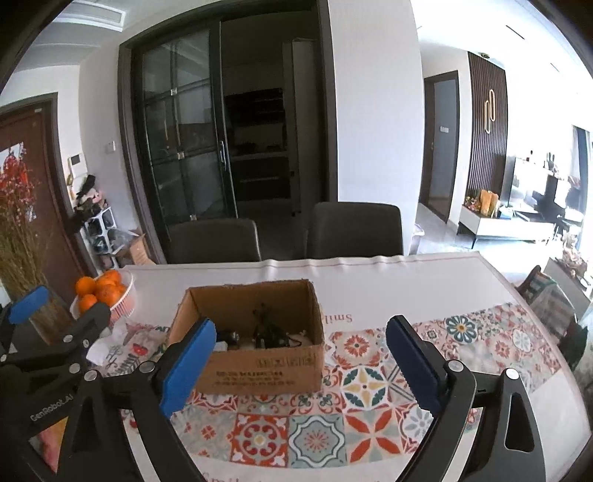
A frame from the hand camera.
**Give me the range from the camera to the table at pixel [389, 282].**
61 cm

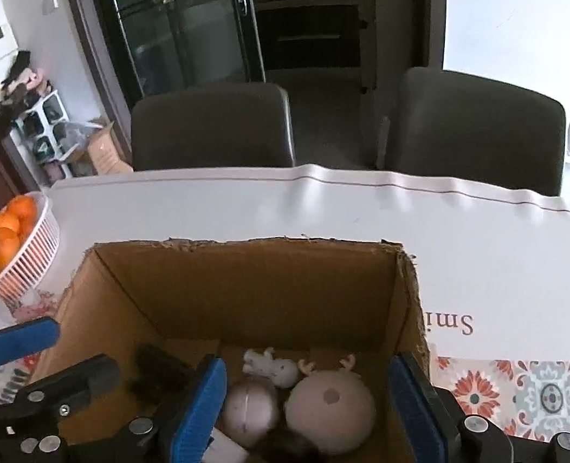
**Give me the range from the camera to the blurred black round hub at pixel [295, 455].**
20 cm

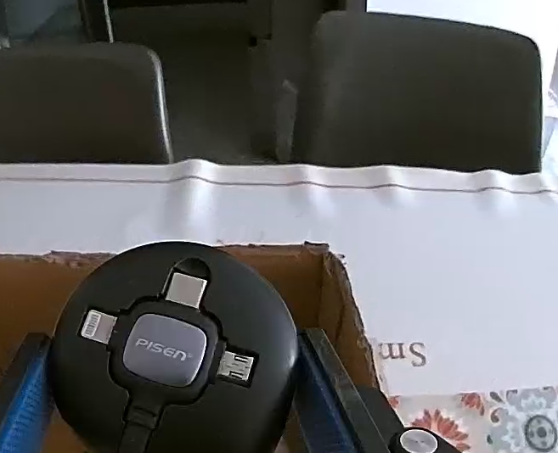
**Give me the range from the camera to pixel [211, 13].**
300 cm

